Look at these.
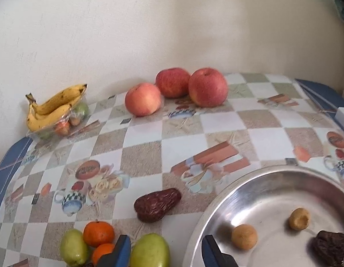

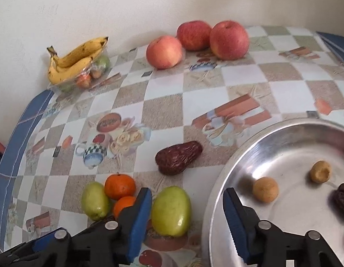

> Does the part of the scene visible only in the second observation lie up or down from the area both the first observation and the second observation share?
down
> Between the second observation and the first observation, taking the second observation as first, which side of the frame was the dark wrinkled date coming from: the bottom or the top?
the top
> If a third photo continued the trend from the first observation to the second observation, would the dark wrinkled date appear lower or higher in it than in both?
higher
